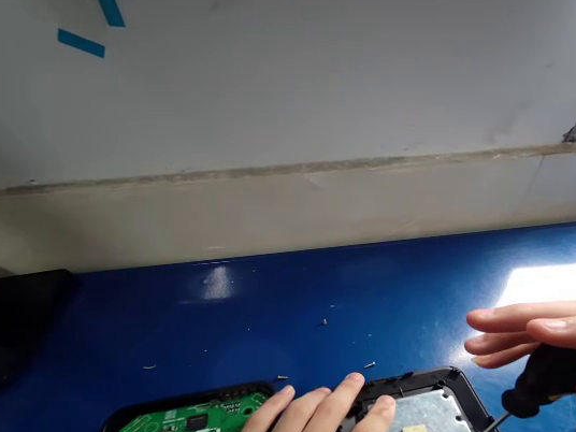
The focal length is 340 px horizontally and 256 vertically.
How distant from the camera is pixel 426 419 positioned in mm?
191

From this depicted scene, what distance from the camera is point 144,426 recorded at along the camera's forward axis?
23.8cm

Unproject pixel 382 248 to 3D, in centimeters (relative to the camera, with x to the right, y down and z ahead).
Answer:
(12.2, 5.6, 41.7)

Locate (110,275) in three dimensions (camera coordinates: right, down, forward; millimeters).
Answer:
(-187, 92, 422)

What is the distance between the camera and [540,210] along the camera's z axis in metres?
0.40

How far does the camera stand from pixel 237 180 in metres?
0.37

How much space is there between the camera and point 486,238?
402mm

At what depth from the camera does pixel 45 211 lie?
391 mm

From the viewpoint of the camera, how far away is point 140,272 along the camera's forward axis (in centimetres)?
42.5

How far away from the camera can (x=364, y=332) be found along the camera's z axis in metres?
0.28

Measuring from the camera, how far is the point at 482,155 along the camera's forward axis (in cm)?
36.1

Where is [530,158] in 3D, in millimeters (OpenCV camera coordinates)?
(281, -91, 356)
